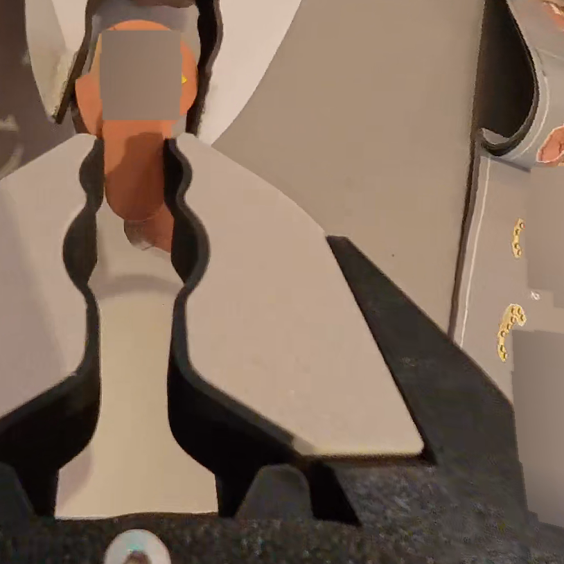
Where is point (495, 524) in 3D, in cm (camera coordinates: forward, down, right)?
(7.0, 2.3, 2.0)

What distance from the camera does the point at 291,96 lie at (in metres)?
0.299

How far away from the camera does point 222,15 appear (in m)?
0.148

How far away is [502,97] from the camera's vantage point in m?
0.376

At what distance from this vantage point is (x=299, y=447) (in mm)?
70

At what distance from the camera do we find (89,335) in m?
0.075

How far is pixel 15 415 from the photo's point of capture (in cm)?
6.4

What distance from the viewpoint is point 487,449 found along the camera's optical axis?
0.076 meters

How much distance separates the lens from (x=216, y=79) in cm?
14.9

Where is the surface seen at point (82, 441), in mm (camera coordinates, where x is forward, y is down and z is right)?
(76, 21, -28)

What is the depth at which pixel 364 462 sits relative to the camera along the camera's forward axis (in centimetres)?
7.2
